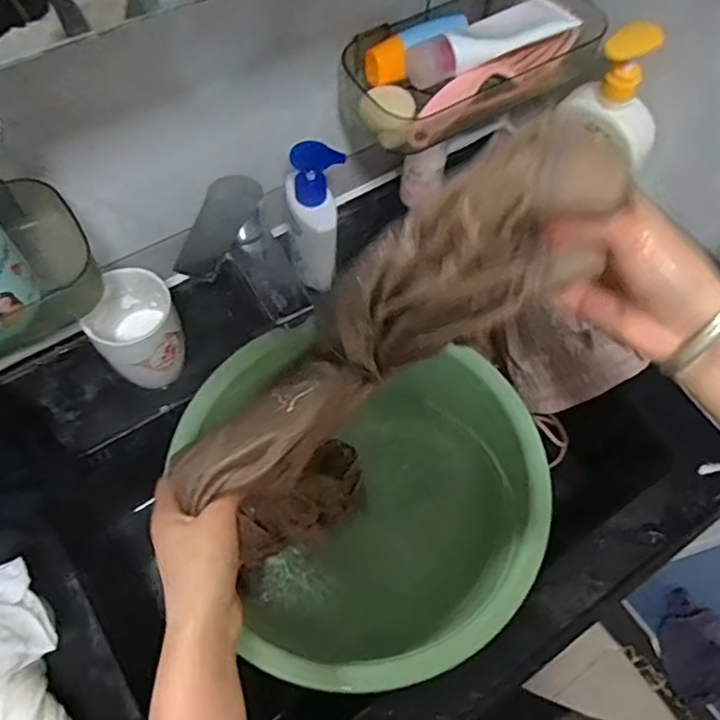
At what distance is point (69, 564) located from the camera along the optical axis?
0.543 m

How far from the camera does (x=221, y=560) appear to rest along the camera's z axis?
384 millimetres

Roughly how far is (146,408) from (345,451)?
0.202m

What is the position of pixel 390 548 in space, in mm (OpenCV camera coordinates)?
(31, 195, 643)

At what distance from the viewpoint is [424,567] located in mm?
633

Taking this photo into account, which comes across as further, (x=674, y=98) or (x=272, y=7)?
(x=674, y=98)

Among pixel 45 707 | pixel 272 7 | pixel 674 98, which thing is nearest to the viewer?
pixel 45 707

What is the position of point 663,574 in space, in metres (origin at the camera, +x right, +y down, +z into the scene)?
(0.660, 0.467, 1.354)

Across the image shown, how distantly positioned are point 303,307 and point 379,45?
0.807 ft

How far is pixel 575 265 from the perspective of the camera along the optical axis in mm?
339

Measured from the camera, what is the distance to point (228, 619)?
0.369m

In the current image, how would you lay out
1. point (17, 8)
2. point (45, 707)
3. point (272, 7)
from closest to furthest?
1. point (45, 707)
2. point (272, 7)
3. point (17, 8)

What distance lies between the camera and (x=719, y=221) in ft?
2.001

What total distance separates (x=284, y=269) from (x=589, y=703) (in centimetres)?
116.1

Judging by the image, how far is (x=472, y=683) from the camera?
526 millimetres

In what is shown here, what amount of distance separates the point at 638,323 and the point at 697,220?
359 mm

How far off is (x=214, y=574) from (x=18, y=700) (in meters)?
0.214

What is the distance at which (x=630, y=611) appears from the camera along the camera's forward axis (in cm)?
134.7

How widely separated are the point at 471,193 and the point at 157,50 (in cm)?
32.0

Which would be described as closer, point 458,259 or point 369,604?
point 458,259

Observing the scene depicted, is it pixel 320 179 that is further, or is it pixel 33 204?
pixel 320 179

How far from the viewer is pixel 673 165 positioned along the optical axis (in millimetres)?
613

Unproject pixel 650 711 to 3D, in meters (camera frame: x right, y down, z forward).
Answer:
(0.590, 0.713, 1.264)
